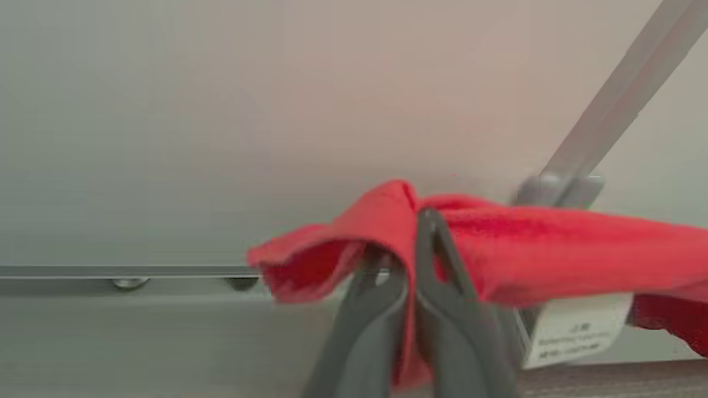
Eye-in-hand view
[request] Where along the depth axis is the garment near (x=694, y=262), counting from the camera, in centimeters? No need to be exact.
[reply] The z-distance from the camera to the garment near (x=694, y=262) is 16 cm.
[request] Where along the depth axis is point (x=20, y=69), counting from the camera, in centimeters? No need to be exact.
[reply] The z-distance from the camera to point (x=20, y=69) is 29 cm.
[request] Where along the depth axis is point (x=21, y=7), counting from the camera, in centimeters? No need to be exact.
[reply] The z-distance from the camera to point (x=21, y=7) is 27 cm.
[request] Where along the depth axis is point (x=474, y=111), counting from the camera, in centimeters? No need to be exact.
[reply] The z-distance from the camera to point (x=474, y=111) is 36 cm.
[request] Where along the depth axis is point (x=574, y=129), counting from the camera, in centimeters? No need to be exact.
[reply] The z-distance from the camera to point (x=574, y=129) is 39 cm.
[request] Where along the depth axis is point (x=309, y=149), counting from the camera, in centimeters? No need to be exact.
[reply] The z-distance from the camera to point (x=309, y=149) is 37 cm.
